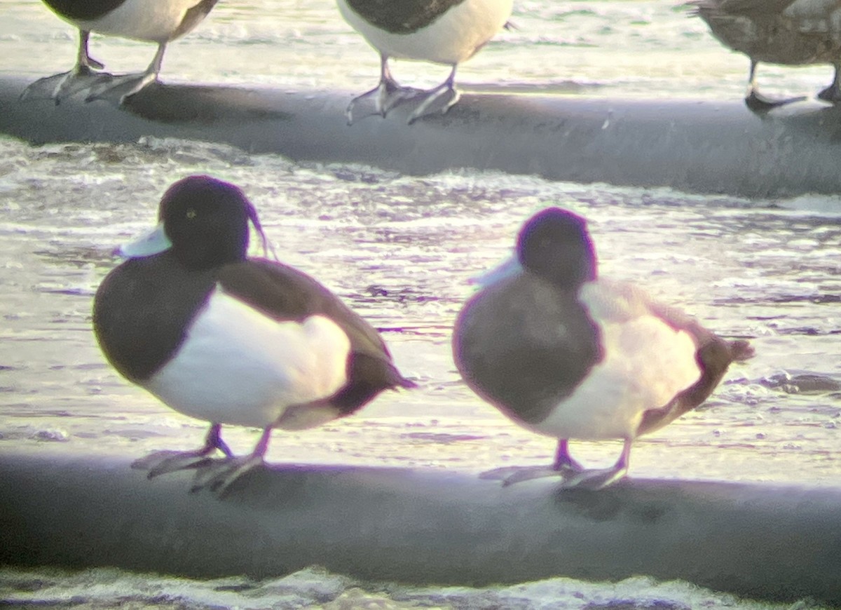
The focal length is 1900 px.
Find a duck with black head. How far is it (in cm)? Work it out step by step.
Location: (232, 332)
Edges: (131, 244), (333, 418)
Size in the image = √((333 - 131)² + (418 - 244)²) = 267 px
True size ≈ 22.0 cm
Distance from the camera = focal length · true size / size in the image = 1900 · 22.0 / 267 = 156.6 cm
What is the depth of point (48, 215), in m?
1.730
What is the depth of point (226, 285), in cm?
155.4
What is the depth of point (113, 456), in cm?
166.7
